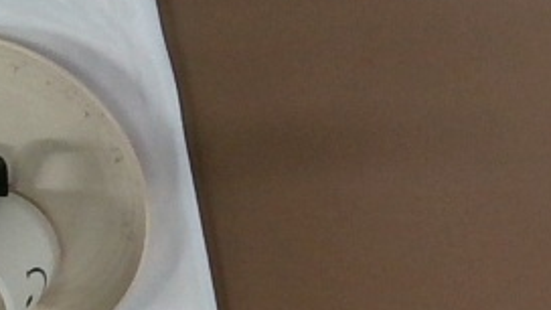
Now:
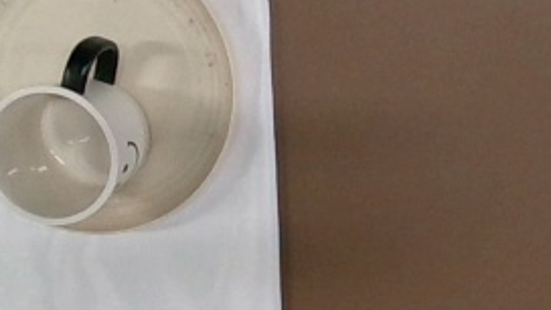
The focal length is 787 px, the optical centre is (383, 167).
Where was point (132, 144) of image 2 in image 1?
[35, 270]
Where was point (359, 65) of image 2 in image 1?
[288, 146]
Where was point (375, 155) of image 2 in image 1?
[318, 240]
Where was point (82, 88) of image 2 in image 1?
out of view
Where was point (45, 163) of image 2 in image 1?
out of view
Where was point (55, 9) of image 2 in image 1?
out of view
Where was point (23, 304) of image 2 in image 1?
out of view
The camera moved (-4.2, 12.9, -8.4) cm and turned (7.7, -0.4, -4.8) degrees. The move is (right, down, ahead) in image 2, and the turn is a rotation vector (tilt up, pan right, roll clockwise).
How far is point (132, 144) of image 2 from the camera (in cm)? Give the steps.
In image 1: (35, 270)
Lens distortion: small
Corrected for the turn = (35, 270) rotated by (-7.7, 0.4, 4.8) degrees = (21, 349)
Shift in y = 349 - 144 = 205 px
Pixels from centre = 349 - 167 = 182 px
Depth = (focal length × move down - pixels from centre × move ahead) / shift = (787 × 12.9 - 182 × (-8.4)) / 205 = (10152.3 - (-1528.8)) / 205 = 11681.1 / 205 = 57.0 cm
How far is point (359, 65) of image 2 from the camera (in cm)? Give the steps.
In image 1: (288, 146)
Lens distortion: small
Corrected for the turn = (288, 146) rotated by (-7.7, 0.4, 4.8) degrees = (291, 244)
Shift in y = 244 - 65 = 179 px
Pixels from centre = 244 - 167 = 77 px
Depth = (focal length × move down - pixels from centre × move ahead) / shift = (787 × 12.9 - 77 × (-8.4)) / 179 = (10152.3 - (-646.8)) / 179 = 10799.1 / 179 = 60.3 cm
